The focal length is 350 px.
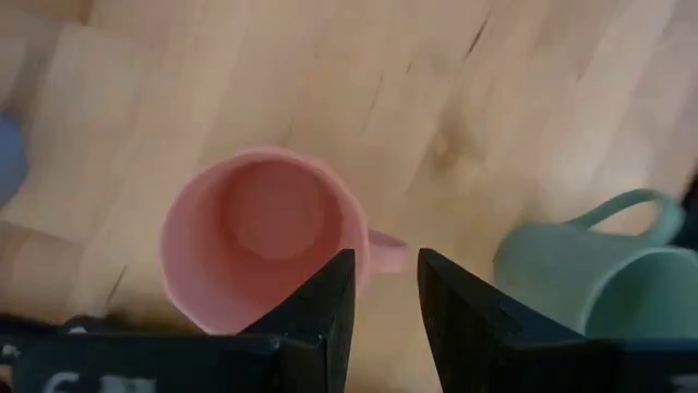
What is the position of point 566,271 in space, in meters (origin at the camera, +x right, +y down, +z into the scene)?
(0.125, 0.041, 0.205)

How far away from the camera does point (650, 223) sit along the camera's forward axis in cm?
30.0

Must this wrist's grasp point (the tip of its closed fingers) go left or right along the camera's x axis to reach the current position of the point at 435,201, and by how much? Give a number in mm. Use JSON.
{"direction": "right", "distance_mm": 51}

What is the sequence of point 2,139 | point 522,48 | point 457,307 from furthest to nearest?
point 522,48, point 2,139, point 457,307

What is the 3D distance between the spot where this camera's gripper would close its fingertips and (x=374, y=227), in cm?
14.5

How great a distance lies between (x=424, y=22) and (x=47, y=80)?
236mm

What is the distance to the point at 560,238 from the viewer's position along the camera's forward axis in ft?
0.757

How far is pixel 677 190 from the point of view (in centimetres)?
30.0

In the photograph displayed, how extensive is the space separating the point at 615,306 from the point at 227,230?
258 mm

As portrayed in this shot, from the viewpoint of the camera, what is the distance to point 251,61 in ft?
0.733

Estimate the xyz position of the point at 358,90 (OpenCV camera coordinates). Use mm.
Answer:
(4, -74, 238)

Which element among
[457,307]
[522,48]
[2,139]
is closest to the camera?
[457,307]

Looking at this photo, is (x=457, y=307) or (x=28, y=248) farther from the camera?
(x=28, y=248)

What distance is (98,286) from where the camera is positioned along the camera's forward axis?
228 millimetres

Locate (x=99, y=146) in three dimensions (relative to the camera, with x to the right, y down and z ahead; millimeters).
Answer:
(-155, -33, 215)

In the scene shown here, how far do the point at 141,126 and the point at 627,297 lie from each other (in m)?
0.327

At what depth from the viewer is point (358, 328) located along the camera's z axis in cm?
26.5

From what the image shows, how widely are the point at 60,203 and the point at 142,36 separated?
0.375 feet

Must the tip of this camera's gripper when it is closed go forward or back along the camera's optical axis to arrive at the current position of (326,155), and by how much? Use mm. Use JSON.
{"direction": "forward", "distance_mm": 131}

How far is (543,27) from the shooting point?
0.833ft

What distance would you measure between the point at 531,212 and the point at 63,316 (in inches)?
13.34

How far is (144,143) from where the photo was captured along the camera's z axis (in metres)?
0.219

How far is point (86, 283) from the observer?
0.227 meters

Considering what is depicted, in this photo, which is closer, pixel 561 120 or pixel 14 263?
pixel 14 263

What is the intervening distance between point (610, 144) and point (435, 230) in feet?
0.525

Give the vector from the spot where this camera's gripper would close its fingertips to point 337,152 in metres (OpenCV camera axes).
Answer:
(-0.020, -0.052, 0.132)
